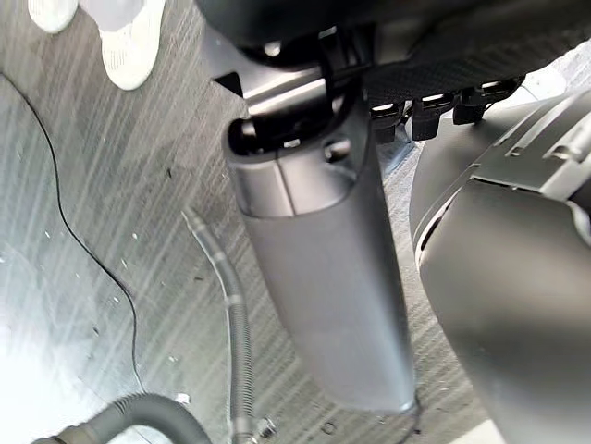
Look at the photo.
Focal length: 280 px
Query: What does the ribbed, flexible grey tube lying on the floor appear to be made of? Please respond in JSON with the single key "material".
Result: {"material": "plastic"}
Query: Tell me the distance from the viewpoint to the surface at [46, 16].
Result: 71.4 centimetres
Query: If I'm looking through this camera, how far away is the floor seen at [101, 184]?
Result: 79.4 centimetres
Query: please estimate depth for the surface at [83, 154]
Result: 78.5 centimetres
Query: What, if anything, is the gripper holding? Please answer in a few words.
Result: Nothing visible.
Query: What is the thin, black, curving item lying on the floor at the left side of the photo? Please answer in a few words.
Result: A thin black cable.
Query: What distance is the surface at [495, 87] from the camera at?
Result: 9.3 centimetres
